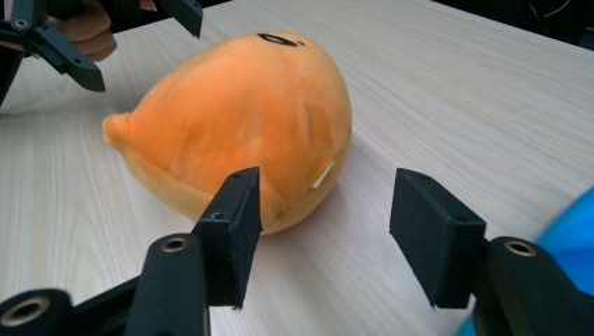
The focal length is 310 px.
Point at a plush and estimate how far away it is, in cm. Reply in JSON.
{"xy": [248, 108], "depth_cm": 15.3}
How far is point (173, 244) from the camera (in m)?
0.067
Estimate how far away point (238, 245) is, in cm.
7.3
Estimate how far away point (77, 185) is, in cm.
25.8
